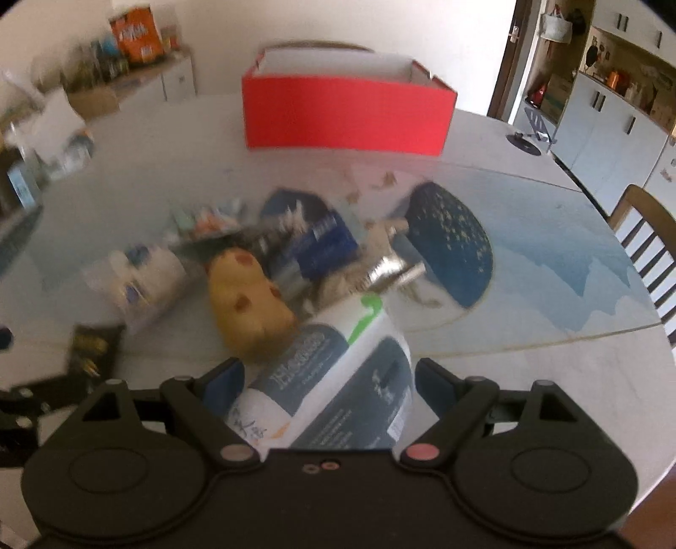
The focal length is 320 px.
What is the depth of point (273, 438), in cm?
9.4
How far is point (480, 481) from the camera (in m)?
0.04
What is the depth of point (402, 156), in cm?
40.7
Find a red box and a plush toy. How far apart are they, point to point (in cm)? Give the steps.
Red box: pixel (303, 98), depth ≈ 33.8 cm
Plush toy: pixel (254, 321), depth ≈ 18.5 cm
Offset across the image ≈ 25.6 cm
Depth offset = 33.8 - 18.5 = 15.3 cm
Total distance = √(offset across the image² + depth offset²) = √(25.6² + 15.3²) = 29.8 cm
